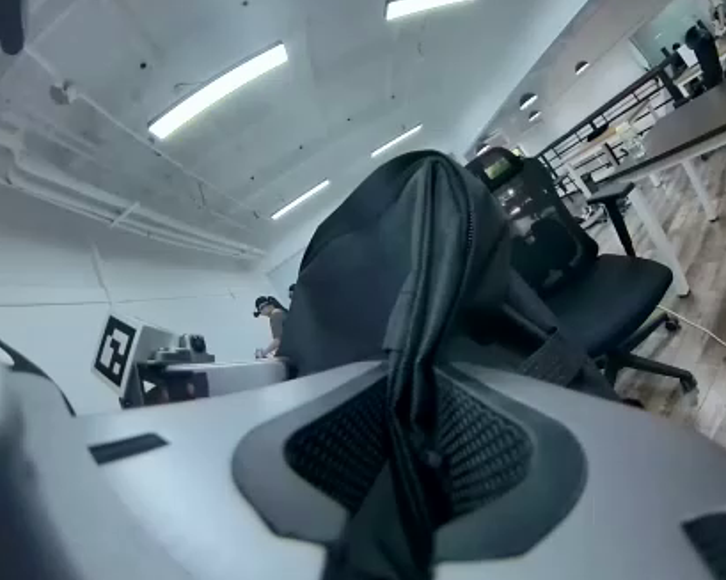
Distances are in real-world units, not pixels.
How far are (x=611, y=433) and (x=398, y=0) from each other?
112.61 inches

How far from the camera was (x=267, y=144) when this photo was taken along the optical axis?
3.918 metres

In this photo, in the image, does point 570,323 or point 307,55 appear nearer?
point 570,323

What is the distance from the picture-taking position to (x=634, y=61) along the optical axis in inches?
68.03

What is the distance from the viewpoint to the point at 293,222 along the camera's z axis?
5.767 m

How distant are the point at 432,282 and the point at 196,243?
4.133 metres

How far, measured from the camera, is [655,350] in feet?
2.549

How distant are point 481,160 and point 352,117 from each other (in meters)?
4.318

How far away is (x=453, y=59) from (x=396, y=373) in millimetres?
5569

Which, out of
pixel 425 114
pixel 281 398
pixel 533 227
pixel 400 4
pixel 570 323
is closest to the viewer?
pixel 281 398

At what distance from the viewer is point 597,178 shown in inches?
112.06

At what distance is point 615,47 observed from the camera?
72.05 inches

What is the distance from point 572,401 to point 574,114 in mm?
6071

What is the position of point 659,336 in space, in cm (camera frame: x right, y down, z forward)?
(132.6, 30.4, 79.8)

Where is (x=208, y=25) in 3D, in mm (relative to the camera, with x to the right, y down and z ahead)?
(-1558, -2197, 1610)

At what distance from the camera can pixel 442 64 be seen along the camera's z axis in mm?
3647

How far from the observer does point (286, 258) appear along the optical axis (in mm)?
5761

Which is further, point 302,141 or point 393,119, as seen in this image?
point 393,119

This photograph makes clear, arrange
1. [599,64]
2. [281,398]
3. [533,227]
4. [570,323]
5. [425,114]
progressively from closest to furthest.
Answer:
[281,398] → [570,323] → [533,227] → [599,64] → [425,114]

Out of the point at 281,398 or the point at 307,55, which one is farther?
the point at 307,55

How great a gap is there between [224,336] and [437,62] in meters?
5.547

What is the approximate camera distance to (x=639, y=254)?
4.170ft

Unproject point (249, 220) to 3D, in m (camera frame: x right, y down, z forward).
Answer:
(-2.377, -1.339, 5.404)
